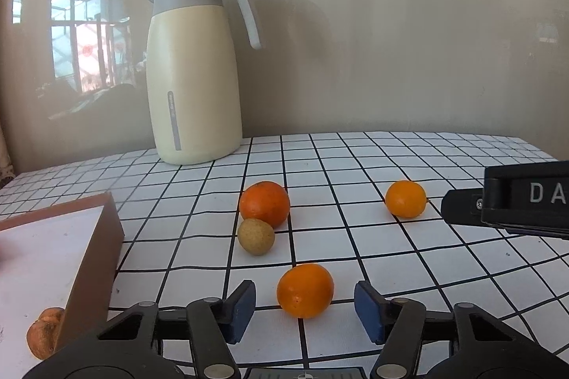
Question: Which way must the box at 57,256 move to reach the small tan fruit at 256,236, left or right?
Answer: right

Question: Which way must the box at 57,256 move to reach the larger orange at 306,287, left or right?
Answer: right

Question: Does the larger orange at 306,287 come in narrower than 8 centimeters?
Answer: yes

